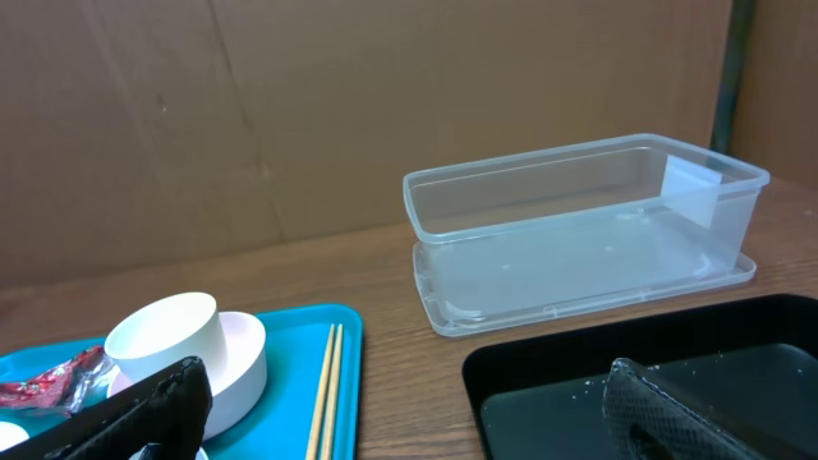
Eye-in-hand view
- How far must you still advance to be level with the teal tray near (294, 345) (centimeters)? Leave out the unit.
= 25.1
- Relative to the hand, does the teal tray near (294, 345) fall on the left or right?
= left
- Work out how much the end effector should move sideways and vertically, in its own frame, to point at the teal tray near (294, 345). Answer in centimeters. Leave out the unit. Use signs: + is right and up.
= (-11.1, -20.4)
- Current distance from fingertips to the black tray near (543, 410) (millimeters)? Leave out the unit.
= 249
